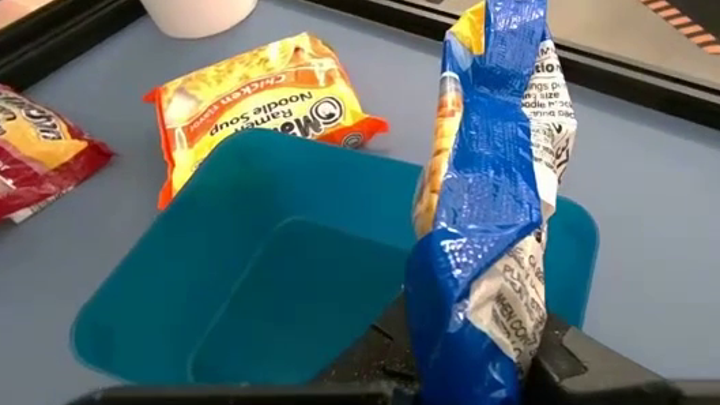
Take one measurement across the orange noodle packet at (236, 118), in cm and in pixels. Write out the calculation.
Physical size ≈ 12.6 cm
Opposite edges: (161, 142), (349, 83)
Size in pixels = sqrt((349 - 161)^2 + (142 - 83)^2) = 197 px
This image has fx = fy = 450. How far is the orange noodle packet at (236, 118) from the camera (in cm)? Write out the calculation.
Distance = focal length * physical size / size in pixels = 450 * 12.6 / 197 = 28.8 cm
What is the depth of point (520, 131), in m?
0.08
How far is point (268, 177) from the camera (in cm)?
23.7
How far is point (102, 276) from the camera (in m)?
0.26
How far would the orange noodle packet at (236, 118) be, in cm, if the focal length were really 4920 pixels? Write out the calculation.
Distance = focal length * physical size / size in pixels = 4920 * 12.6 / 197 = 314.7 cm
